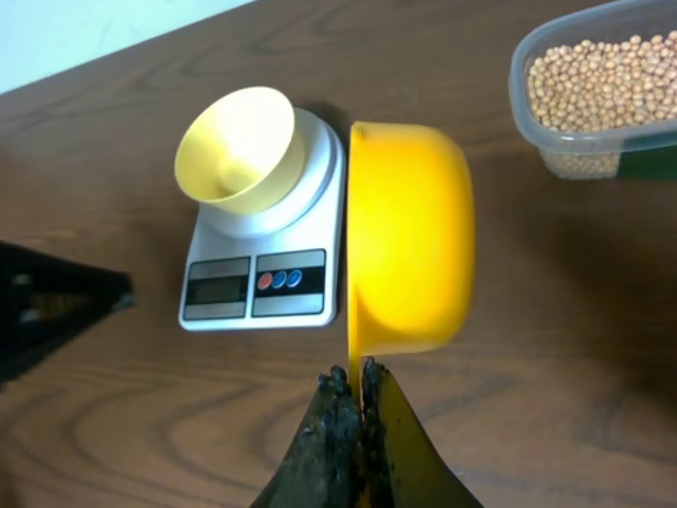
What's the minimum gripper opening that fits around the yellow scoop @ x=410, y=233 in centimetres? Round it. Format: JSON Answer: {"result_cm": 3}
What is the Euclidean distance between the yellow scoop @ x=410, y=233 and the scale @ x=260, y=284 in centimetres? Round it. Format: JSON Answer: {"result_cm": 32}
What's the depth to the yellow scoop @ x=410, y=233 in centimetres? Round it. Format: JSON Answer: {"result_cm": 10}
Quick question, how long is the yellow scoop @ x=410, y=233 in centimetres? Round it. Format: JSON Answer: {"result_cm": 5}
